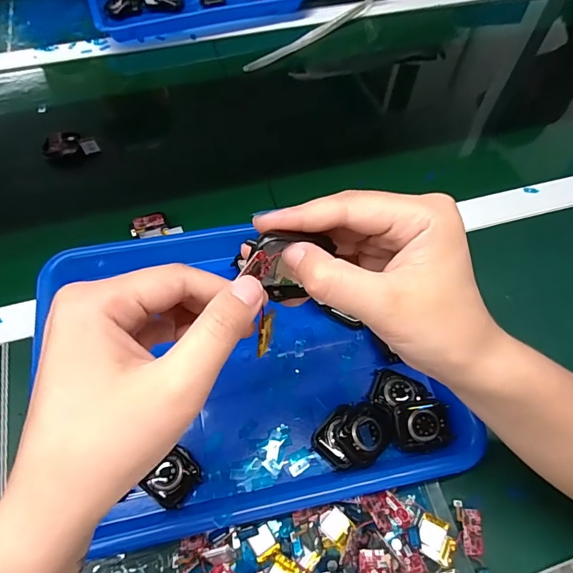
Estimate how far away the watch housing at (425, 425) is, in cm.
31.8
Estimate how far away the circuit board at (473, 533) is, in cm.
30.7
